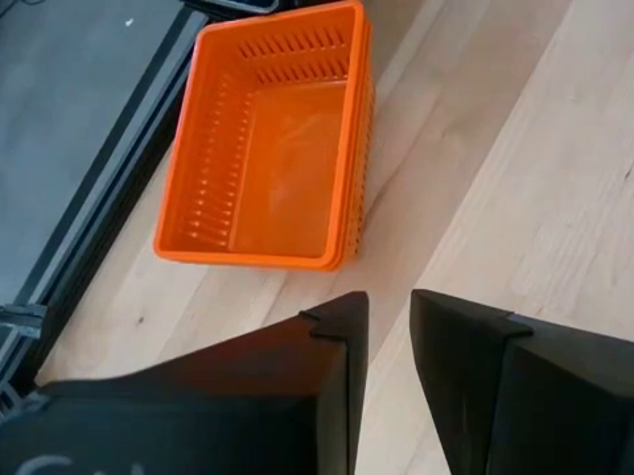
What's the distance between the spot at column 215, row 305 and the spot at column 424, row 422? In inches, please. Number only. 6.4
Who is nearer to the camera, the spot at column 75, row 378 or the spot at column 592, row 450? spot at column 592, row 450
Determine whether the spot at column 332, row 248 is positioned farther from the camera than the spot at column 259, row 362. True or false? true
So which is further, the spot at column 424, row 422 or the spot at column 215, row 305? spot at column 215, row 305
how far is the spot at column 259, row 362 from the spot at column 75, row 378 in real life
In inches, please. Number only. 13.9
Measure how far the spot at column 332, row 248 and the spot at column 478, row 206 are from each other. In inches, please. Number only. 3.9
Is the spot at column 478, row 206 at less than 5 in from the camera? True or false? false
